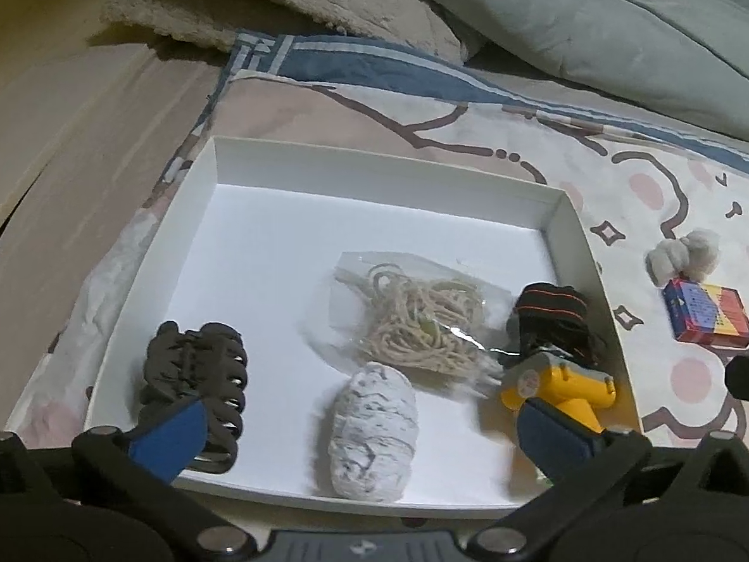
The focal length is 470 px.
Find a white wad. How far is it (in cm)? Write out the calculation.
Position in the image: (371, 430)
Edge pixels: (330, 429), (418, 435)
Apparent span = √((418 − 330)² + (435 − 429)²) = 88 px
True span ≈ 4.9 cm
Distance from the camera = focal length × true span / apparent span = 470 × 4.9 / 88 = 26.2 cm
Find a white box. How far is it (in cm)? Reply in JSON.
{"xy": [376, 163], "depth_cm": 39.0}
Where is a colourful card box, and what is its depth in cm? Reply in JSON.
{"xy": [708, 314], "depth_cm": 34.7}
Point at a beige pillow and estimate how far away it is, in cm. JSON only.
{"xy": [293, 0], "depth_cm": 49.2}
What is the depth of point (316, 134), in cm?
45.9
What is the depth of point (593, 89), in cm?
63.6
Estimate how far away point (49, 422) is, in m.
0.24
